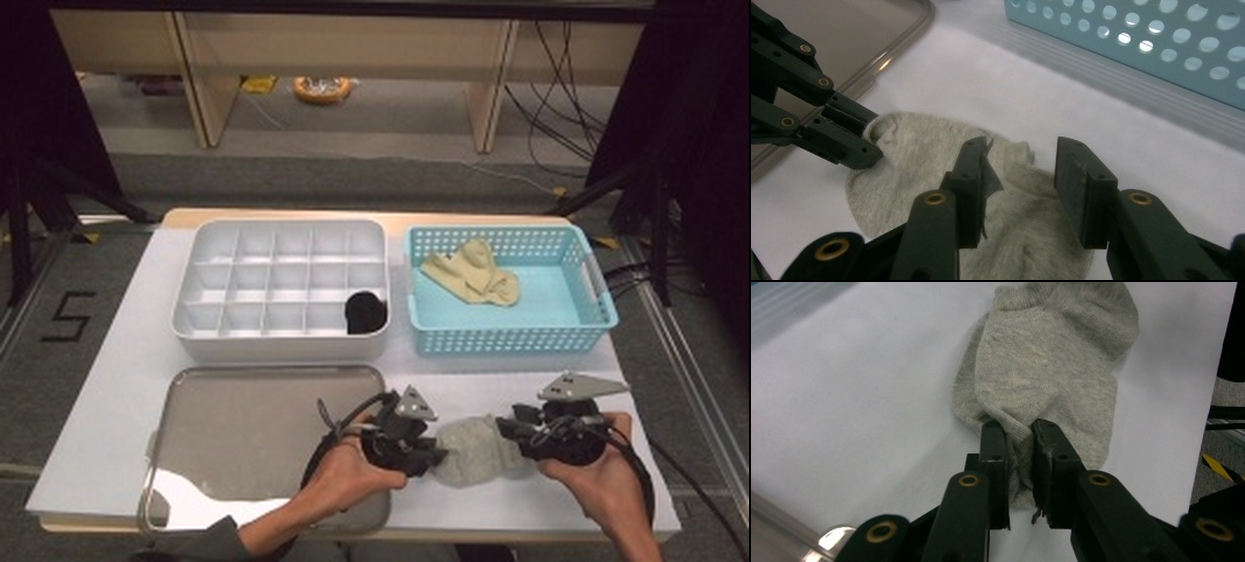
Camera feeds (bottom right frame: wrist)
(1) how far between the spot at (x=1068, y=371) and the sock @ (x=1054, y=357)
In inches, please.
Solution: 0.4 inches
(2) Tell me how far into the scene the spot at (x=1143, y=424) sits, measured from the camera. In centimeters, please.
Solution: 14.8 centimeters
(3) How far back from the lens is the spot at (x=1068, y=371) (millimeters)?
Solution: 136 millimeters
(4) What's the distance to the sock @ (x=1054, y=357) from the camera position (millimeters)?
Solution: 137 millimeters
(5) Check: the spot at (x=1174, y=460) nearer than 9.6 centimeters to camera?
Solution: no
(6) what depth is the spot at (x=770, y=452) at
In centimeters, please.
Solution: 9.8 centimeters
